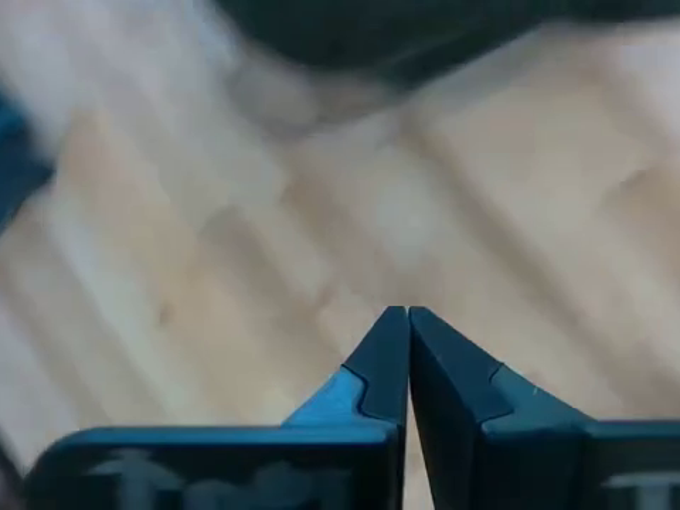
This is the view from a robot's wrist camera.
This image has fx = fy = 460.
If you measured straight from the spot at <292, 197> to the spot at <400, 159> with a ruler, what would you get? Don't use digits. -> Eight centimetres.
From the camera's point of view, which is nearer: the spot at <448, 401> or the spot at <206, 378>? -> The spot at <448, 401>.
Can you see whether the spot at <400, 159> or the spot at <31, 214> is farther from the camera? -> The spot at <31, 214>.
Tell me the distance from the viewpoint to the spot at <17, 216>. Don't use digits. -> Thirty-eight centimetres.
